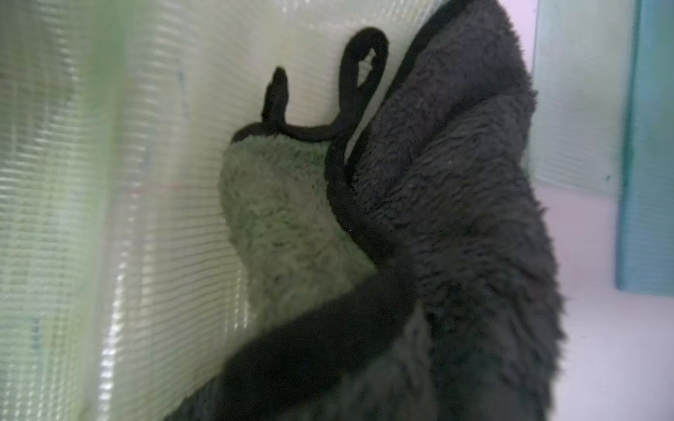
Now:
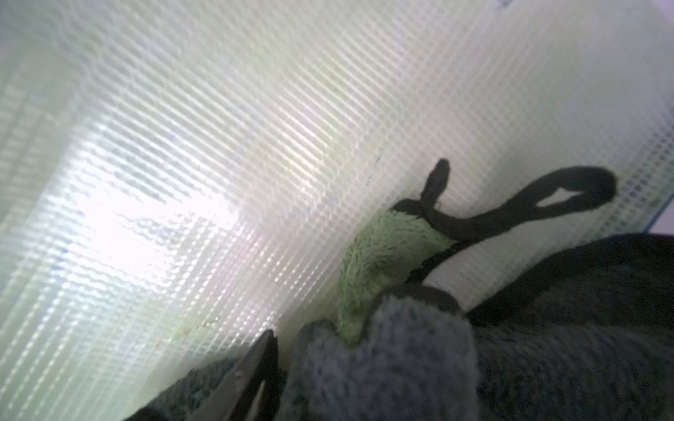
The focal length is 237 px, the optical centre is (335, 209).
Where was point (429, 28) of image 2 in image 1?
out of view
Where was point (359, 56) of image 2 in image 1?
out of view
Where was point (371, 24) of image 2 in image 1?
out of view
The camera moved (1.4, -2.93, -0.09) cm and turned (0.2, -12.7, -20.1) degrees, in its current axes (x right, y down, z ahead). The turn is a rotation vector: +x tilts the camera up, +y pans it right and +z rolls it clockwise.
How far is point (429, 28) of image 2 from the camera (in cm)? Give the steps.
Same point in image 1: out of view, so can't triangulate
Estimated depth ≈ 9.3 cm
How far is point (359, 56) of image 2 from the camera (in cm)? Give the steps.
Same point in image 1: out of view, so can't triangulate
Estimated depth ≈ 9.3 cm
